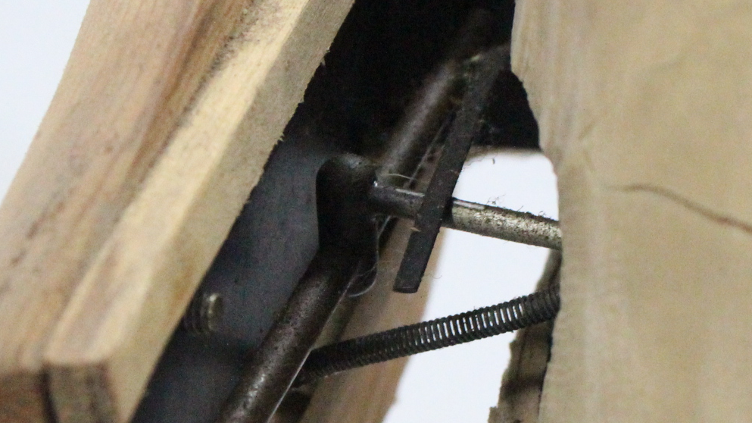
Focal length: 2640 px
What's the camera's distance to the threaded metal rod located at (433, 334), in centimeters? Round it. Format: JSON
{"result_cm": 39}

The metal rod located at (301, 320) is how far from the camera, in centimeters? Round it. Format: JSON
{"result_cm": 39}

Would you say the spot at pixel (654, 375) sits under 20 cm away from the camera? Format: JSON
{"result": false}

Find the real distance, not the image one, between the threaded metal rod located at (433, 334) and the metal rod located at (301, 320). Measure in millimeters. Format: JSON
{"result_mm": 19}

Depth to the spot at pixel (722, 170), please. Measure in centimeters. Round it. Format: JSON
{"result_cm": 30}

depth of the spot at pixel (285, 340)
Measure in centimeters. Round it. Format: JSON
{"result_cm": 38}

